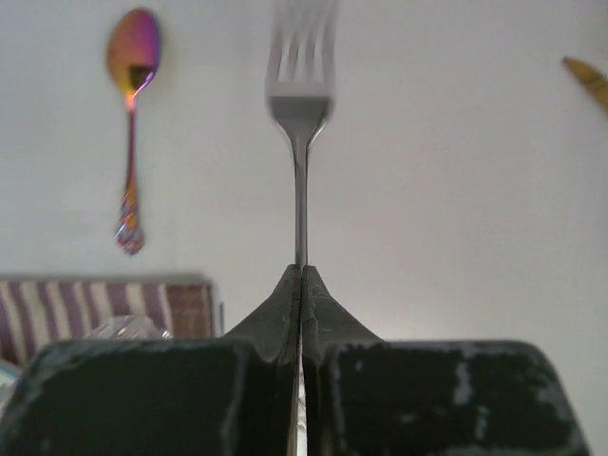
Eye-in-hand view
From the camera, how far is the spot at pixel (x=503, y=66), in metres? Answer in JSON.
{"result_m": 0.24}
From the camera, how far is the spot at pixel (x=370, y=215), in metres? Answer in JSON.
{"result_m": 0.26}
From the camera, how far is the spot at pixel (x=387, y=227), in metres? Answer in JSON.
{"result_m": 0.27}
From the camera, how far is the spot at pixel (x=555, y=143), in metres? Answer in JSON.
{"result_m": 0.25}
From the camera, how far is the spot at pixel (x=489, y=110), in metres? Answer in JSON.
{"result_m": 0.25}
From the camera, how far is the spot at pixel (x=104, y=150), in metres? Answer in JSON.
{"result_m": 0.25}
